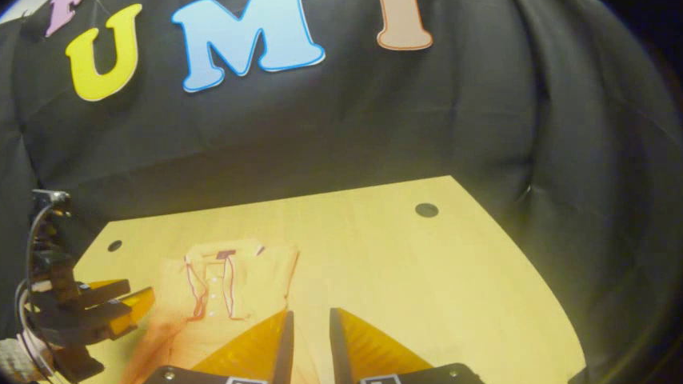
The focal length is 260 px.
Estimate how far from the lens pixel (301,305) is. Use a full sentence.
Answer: Seen from the camera, pixel (301,305) lies at a depth of 38.3 cm.
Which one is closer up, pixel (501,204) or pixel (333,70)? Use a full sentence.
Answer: From the camera's viewpoint, the closer of pixel (501,204) and pixel (333,70) is pixel (333,70).
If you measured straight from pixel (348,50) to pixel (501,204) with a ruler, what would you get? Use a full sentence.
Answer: The distance of pixel (348,50) from pixel (501,204) is about 68.8 cm.
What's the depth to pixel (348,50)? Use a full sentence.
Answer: The camera's distance to pixel (348,50) comes out to 55.8 cm.
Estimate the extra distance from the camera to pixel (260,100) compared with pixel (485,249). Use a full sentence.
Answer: The extra depth of pixel (260,100) over pixel (485,249) is 15.9 cm.
